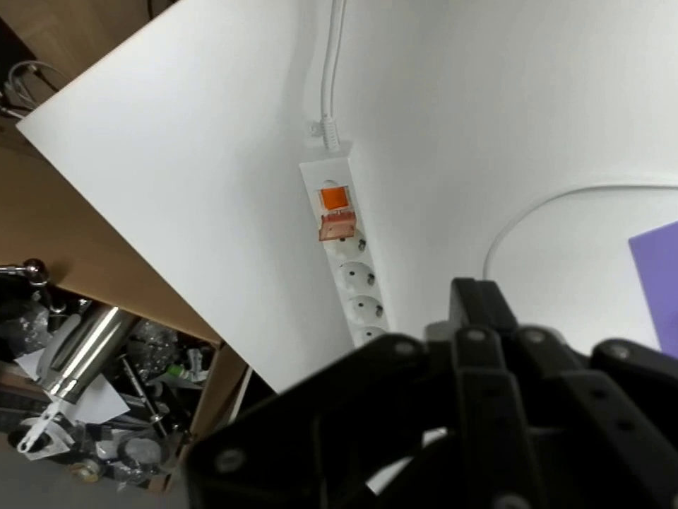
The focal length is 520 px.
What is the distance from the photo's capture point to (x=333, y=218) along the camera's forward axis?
50.1 cm

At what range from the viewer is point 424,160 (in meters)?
0.49

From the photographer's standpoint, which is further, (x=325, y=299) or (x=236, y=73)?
(x=325, y=299)

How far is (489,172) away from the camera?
0.49 meters

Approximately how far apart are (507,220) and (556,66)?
0.500ft

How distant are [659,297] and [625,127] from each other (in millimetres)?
204

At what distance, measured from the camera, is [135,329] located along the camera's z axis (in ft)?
3.57

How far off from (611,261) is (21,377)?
3.690 ft

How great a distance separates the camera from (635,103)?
1.432ft

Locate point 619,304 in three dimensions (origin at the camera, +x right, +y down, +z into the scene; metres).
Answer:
(0.311, 0.055, 0.550)

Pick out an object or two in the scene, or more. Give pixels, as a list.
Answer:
- clear reddish switch cover [338, 226]

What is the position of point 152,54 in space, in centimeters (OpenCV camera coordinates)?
(-15.9, -17.2, 46.3)

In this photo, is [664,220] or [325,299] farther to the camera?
[325,299]

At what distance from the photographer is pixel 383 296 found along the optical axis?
0.56m

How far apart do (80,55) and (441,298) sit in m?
1.05

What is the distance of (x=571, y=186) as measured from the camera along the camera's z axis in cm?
48.5

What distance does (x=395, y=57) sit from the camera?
446 mm

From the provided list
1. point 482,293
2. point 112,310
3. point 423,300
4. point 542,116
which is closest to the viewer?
point 482,293
